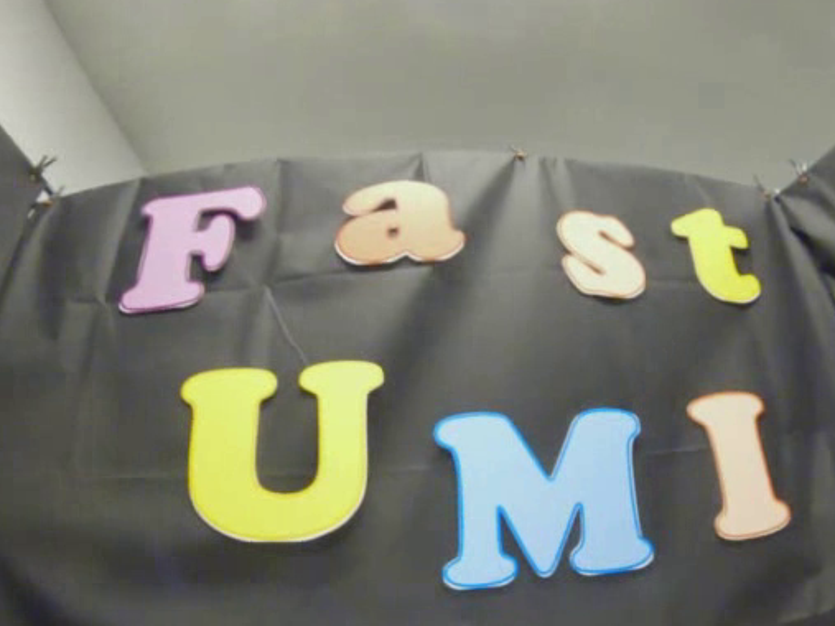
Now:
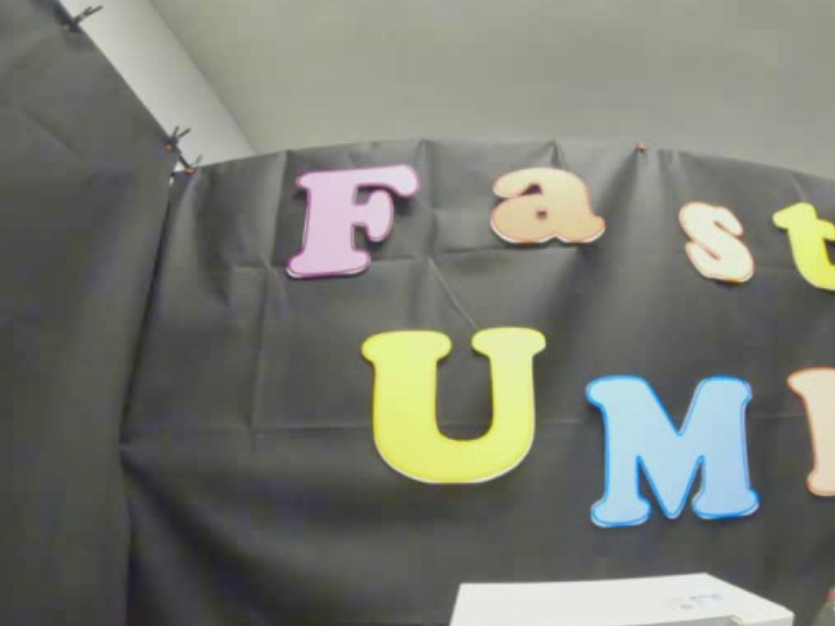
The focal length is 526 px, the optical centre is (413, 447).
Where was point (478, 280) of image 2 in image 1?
[316, 309]
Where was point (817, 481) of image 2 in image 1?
[726, 524]
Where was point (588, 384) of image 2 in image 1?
[438, 424]
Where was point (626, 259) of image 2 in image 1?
[491, 278]
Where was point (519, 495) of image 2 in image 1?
[359, 553]
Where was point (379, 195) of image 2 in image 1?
[221, 219]
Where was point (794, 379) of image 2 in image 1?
[694, 407]
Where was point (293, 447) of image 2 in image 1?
[108, 500]
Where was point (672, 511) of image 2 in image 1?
[545, 569]
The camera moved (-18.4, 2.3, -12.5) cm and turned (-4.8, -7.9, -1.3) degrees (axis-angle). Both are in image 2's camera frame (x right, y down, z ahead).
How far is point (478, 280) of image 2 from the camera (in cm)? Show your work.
Same point in image 1: (316, 309)
Lens distortion: too large to triangulate
Depth by eye: about 105.4 cm
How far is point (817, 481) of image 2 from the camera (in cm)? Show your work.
Same point in image 1: (726, 524)
Lens distortion: too large to triangulate
Depth by eye: about 89.2 cm
